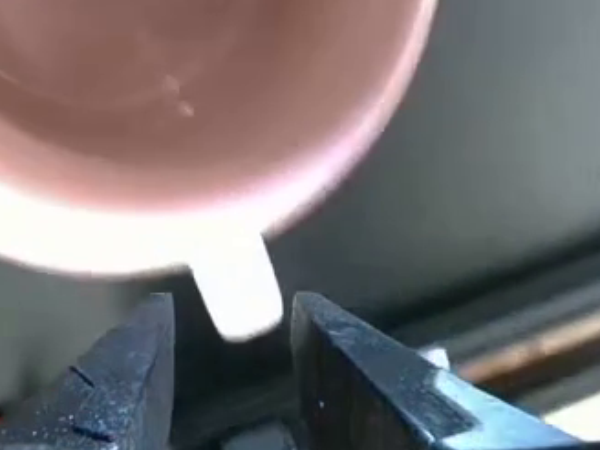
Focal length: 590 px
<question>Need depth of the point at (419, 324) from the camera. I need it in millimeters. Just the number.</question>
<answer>282</answer>
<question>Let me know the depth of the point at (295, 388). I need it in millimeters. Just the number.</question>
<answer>257</answer>
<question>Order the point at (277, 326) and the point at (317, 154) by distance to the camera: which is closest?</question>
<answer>point at (317, 154)</answer>
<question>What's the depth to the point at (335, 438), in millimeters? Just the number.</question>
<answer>90</answer>
